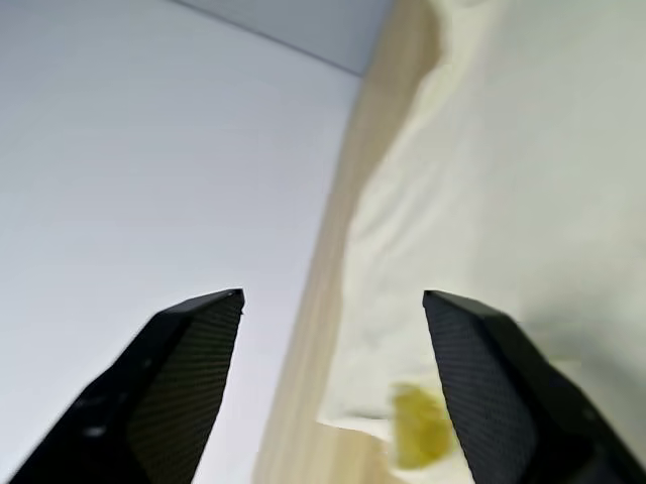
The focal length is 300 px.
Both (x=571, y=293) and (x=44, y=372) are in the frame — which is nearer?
(x=571, y=293)

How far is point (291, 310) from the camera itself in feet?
2.30

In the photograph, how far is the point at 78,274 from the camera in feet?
2.05

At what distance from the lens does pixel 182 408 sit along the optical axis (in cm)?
6.5

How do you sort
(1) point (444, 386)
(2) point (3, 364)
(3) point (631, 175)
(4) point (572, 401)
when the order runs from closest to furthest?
(4) point (572, 401), (1) point (444, 386), (3) point (631, 175), (2) point (3, 364)

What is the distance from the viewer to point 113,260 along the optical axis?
0.64 metres

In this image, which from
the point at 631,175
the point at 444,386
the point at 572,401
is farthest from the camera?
the point at 631,175

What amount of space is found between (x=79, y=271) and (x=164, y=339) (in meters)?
0.73

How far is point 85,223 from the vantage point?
64.0cm

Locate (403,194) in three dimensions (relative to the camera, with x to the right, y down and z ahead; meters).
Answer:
(0.081, -0.074, 0.330)

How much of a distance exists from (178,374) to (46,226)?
0.79 metres

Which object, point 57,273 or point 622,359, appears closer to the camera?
point 622,359

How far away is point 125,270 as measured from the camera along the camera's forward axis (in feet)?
2.10

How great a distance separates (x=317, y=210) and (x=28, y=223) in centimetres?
60.0

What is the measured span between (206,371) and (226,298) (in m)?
0.02

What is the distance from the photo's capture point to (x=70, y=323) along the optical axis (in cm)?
60.7

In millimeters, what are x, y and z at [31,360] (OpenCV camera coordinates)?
(-574, 191, 585)

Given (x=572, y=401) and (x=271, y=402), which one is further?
(x=271, y=402)

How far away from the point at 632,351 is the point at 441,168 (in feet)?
0.65

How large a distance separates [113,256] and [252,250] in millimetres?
283

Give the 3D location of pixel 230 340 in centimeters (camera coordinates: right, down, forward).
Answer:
(-3.0, 2.4, 9.3)

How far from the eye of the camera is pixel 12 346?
0.58 m

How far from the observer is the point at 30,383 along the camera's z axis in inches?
22.78
